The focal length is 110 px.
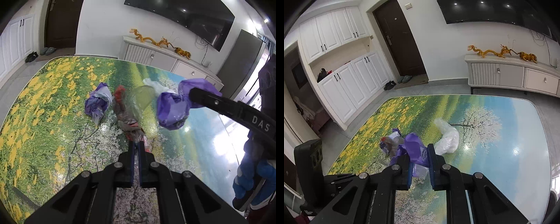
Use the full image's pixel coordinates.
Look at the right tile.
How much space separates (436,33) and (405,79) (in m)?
1.23

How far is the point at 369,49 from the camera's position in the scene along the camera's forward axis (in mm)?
1829

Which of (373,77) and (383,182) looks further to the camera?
(373,77)

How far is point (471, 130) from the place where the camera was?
206mm

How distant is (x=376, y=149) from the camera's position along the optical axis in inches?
10.32

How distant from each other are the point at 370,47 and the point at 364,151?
2.51 metres

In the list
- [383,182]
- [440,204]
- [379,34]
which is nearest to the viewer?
[383,182]

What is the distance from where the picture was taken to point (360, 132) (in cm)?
35.9

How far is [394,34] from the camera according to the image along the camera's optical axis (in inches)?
64.75

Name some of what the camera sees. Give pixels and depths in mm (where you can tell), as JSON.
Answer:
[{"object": "white TV cabinet", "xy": [508, 75]}, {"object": "dark door", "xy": [399, 43], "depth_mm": 1764}, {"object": "white bag", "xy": [448, 138], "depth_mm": 175}, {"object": "purple bag", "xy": [415, 150], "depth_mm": 100}]

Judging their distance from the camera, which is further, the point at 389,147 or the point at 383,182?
the point at 389,147

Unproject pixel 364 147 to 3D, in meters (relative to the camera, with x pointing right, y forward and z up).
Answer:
(-0.170, 0.284, -0.083)

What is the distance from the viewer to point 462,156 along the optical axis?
0.17 m

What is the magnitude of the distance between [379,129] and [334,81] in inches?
65.73

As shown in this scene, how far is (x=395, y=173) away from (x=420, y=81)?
1.91 metres

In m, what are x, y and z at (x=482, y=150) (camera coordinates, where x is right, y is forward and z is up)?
(0.114, 0.166, -0.055)

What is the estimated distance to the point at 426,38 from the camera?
1.04 metres

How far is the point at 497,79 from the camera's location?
77.8cm
